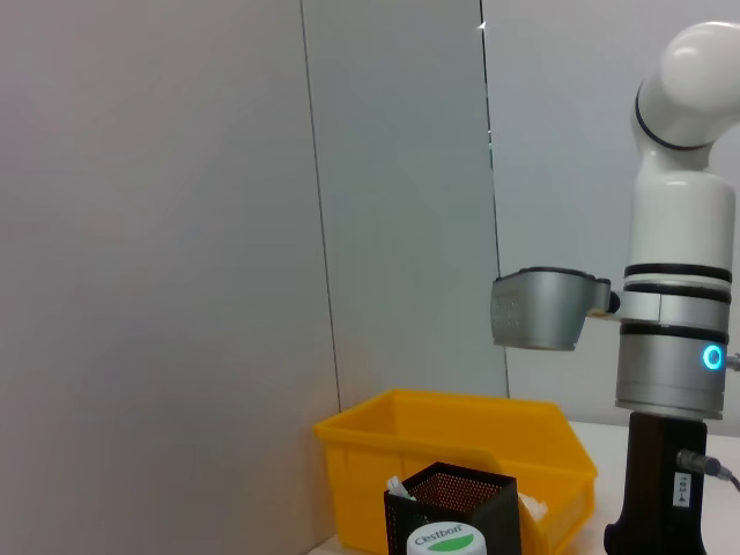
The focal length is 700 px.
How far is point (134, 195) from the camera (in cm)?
50.8
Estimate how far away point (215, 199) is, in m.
0.572
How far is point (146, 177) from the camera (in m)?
0.516
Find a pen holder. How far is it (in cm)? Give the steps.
Position in the image: (453, 494)
Endpoints: (385, 508), (517, 508)
Span in the image = 517 - 385 = 132 px
Physical span ≈ 9.6 cm
Depth = focal length × physical span / span in the image = 700 × 9.6 / 132 = 50.9 cm
